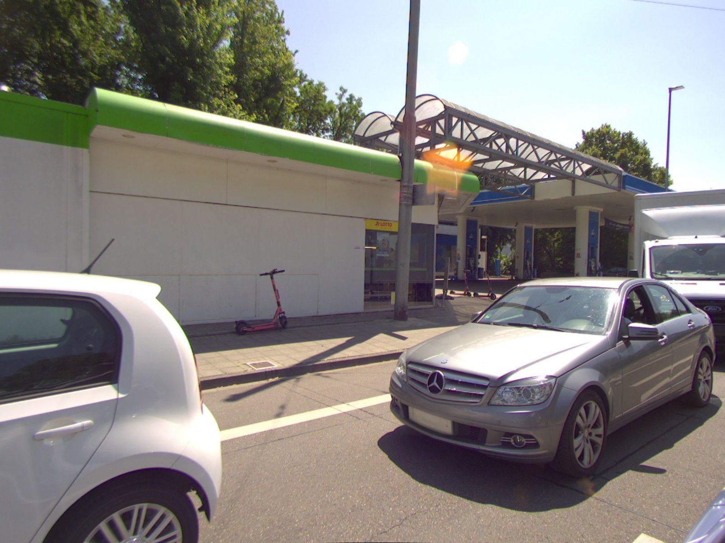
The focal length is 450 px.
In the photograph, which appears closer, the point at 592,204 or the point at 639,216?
the point at 639,216

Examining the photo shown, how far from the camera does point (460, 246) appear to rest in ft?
106

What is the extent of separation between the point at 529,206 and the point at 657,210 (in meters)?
17.6

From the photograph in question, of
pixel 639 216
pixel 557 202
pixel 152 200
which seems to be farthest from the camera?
pixel 557 202

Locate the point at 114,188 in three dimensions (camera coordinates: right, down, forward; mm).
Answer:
(-4431, -1425, 8194)

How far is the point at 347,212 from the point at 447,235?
95.8ft

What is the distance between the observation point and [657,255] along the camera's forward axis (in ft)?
28.5

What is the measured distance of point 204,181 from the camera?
9.18 m

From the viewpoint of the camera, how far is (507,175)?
65.0 feet

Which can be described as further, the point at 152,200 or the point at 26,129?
the point at 152,200

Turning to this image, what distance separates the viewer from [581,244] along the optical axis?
25428 millimetres

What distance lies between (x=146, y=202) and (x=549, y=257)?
5826 centimetres

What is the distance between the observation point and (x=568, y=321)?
5.02 meters

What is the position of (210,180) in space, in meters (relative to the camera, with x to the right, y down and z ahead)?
(-3.08, -1.78, 9.25)

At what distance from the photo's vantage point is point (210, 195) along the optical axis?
924 centimetres

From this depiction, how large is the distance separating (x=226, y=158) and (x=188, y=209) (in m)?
1.28

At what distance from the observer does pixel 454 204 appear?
52.3 ft

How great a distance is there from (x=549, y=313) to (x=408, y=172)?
250 inches

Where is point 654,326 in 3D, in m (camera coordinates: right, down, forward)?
(2.48, 0.44, 3.73)

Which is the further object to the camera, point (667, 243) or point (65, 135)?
point (667, 243)

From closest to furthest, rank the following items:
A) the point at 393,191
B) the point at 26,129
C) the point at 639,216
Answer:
the point at 26,129 < the point at 639,216 < the point at 393,191

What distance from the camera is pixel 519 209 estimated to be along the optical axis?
2870cm

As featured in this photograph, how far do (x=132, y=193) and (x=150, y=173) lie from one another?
19.7 inches
